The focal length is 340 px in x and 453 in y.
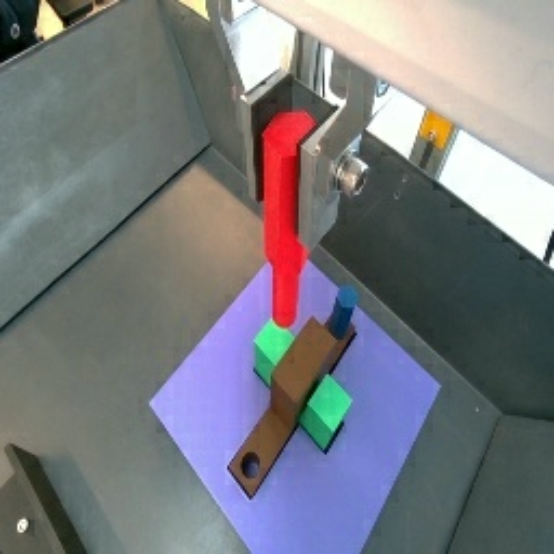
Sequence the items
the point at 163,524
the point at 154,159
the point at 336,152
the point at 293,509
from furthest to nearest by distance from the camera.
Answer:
the point at 154,159, the point at 163,524, the point at 293,509, the point at 336,152

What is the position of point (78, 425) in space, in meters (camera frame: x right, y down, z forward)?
(-0.231, 0.134, 0.404)

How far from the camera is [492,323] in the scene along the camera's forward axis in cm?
38.3

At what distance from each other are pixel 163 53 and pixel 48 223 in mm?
268

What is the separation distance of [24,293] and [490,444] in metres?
0.618

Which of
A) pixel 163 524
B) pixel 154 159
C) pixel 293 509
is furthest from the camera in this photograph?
pixel 154 159

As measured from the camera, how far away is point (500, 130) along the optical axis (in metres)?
0.061

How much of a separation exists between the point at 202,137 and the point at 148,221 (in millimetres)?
151

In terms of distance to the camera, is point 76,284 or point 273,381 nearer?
point 273,381

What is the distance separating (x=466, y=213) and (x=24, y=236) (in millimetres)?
556

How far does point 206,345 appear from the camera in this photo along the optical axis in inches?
15.40

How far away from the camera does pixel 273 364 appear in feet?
1.075

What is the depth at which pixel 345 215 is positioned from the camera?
470 millimetres

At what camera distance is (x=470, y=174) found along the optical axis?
0.603m

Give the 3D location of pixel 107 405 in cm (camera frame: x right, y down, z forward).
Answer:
(-20.2, 12.0, 41.4)

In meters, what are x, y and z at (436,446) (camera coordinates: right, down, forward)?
(0.198, 0.153, 0.401)

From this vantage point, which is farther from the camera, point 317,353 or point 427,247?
point 427,247

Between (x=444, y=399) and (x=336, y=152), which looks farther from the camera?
(x=444, y=399)

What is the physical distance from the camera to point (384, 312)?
477 mm

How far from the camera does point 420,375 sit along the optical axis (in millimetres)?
380

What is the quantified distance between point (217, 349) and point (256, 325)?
0.164 ft

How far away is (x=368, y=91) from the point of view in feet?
0.324

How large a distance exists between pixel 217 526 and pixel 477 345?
1.121 ft
